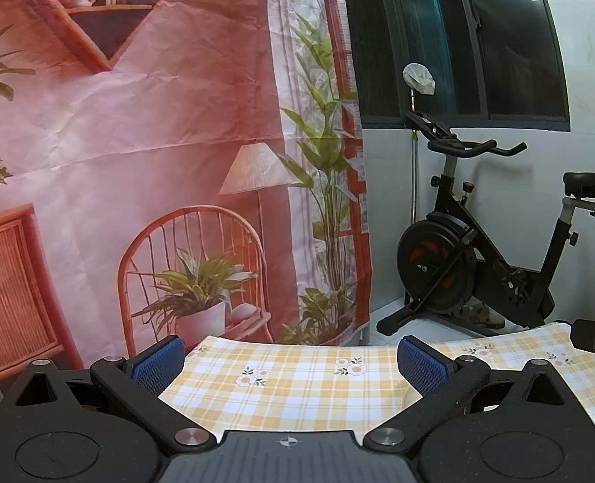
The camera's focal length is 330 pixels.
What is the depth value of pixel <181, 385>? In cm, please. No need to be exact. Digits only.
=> 58
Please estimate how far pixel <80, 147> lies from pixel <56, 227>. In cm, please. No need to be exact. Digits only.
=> 16
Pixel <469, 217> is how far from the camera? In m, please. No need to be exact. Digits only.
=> 1.32
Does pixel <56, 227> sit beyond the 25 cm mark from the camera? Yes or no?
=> Yes.
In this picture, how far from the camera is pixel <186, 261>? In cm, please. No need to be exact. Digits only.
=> 74
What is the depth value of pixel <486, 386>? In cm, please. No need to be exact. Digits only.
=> 8
